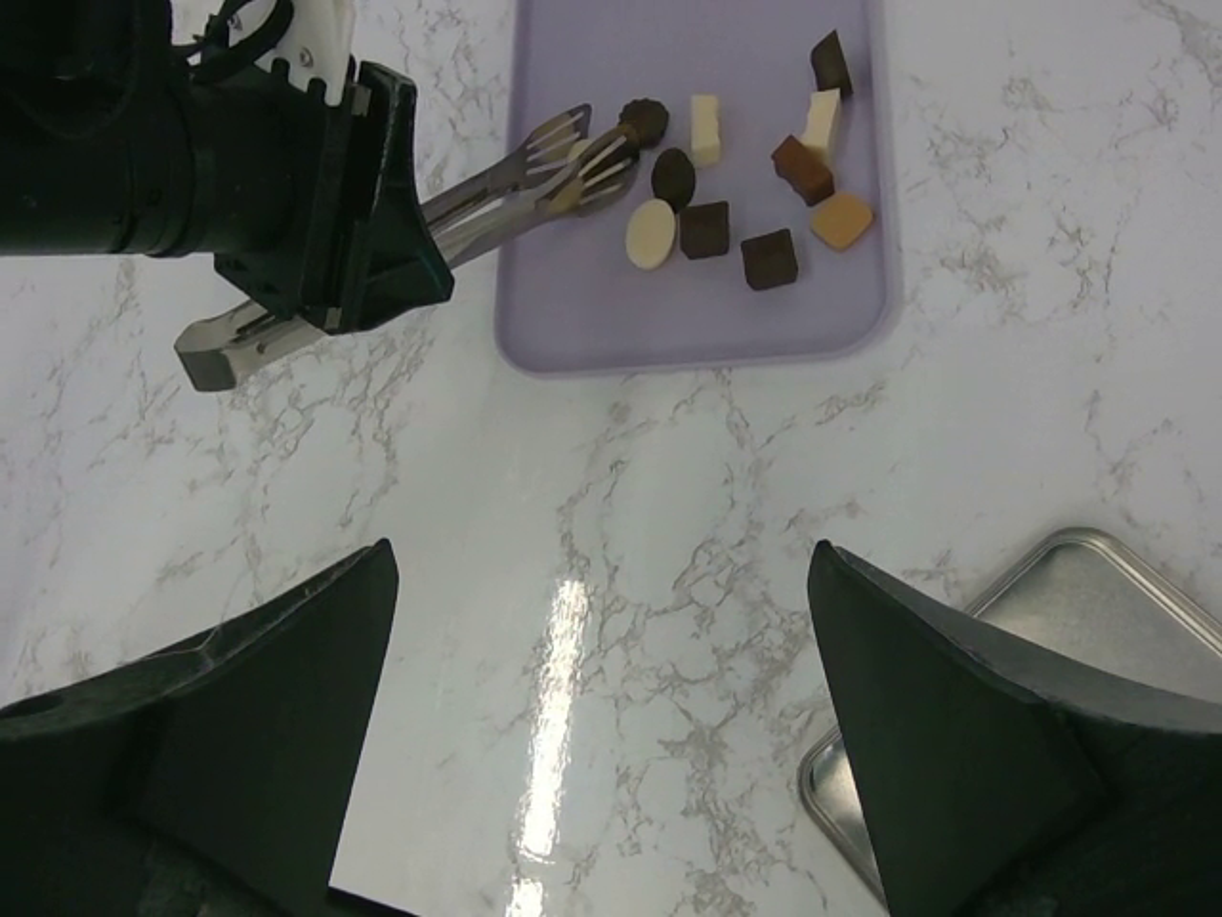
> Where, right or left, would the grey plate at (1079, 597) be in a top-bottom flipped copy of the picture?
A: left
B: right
B
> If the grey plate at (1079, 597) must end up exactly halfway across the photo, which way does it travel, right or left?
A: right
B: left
B
